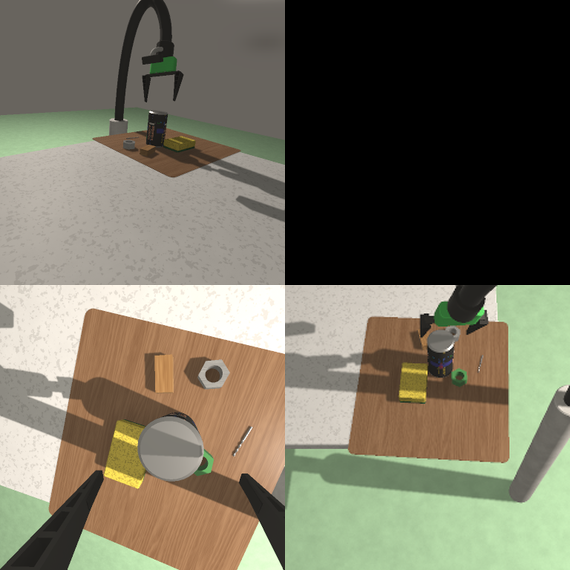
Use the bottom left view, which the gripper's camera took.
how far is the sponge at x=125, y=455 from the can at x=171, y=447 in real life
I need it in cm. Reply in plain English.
The segment joining the can at x=171, y=447 and the sponge at x=125, y=455 has a length of 13.1cm.
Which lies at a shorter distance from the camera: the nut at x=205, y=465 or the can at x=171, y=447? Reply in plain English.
The nearer to the camera, of the nut at x=205, y=465 and the can at x=171, y=447, is the can.
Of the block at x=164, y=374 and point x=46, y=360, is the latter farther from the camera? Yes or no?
Yes
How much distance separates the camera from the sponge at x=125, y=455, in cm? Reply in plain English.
The scene depth at the sponge at x=125, y=455 is 26.8cm.
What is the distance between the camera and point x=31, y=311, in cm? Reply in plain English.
The depth of point x=31, y=311 is 31.6cm.
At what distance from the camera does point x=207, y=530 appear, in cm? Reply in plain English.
From the lens, point x=207, y=530 is about 27.5cm away.
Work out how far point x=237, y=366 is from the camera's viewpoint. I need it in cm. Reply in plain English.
Point x=237, y=366 has a depth from the camera of 23.0cm.
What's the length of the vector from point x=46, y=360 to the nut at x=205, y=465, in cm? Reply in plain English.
Taking depth into account, point x=46, y=360 and the nut at x=205, y=465 are 34.5cm apart.
